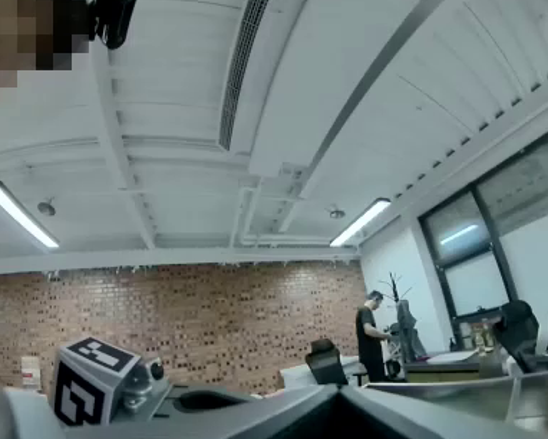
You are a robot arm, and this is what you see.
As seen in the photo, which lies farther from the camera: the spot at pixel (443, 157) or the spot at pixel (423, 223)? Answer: the spot at pixel (423, 223)
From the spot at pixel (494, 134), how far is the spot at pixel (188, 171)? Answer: 3.61m
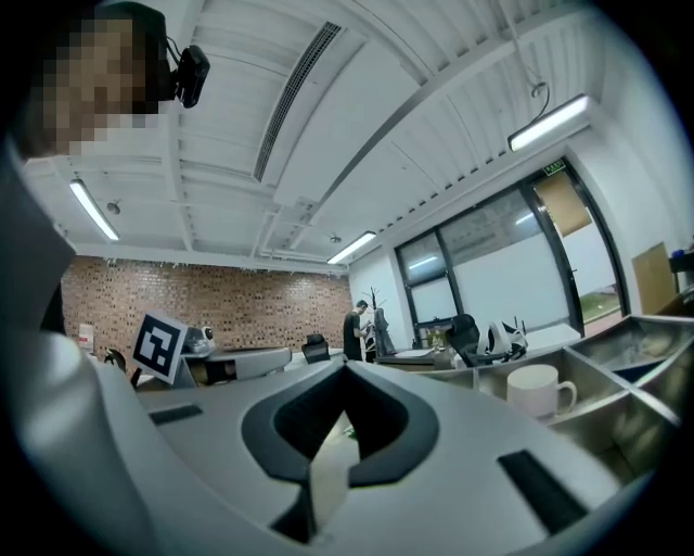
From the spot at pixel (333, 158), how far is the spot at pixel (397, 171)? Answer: 1.19m
